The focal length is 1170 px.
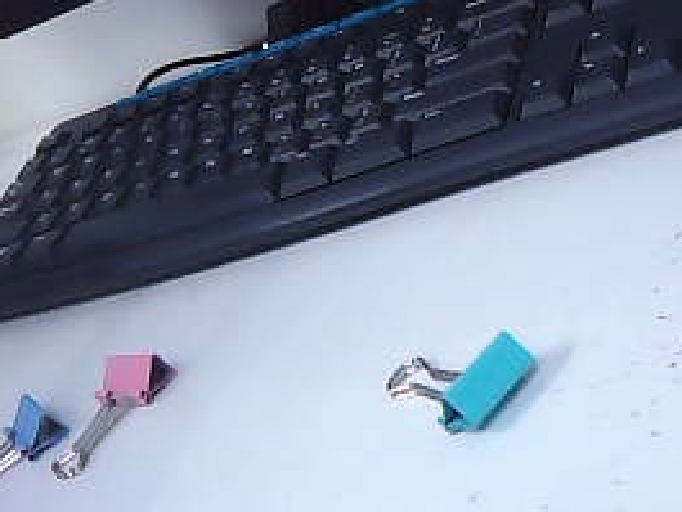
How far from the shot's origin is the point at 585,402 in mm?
284

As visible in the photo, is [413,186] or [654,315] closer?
[654,315]

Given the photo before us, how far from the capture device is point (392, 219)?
423mm

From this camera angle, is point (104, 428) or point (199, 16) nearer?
point (104, 428)

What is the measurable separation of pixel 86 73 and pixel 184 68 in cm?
7.6

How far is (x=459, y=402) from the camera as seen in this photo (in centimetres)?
29.1

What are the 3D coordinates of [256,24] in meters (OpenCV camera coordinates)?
(-0.049, -0.135, 0.693)

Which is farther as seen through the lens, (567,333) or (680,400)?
(567,333)

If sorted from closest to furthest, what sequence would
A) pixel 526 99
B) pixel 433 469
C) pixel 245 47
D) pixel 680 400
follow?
1. pixel 680 400
2. pixel 433 469
3. pixel 526 99
4. pixel 245 47

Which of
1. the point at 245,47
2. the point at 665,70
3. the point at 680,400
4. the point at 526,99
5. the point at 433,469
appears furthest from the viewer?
the point at 245,47

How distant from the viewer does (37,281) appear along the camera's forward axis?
19.90 inches

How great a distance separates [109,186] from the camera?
1.735 ft

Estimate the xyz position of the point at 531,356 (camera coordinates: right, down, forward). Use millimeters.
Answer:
(49, 26, 299)

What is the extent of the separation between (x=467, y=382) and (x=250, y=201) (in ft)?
0.59

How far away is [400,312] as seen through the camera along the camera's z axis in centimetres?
36.6

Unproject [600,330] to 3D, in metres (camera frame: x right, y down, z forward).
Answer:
(0.069, 0.020, 0.305)

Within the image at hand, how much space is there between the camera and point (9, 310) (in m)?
0.52

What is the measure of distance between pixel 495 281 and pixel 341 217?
9.4cm

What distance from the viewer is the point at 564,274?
336 millimetres

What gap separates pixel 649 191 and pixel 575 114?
0.146 ft

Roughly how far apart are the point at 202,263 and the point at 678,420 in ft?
0.80

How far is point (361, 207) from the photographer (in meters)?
0.42

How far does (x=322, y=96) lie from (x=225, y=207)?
0.07m
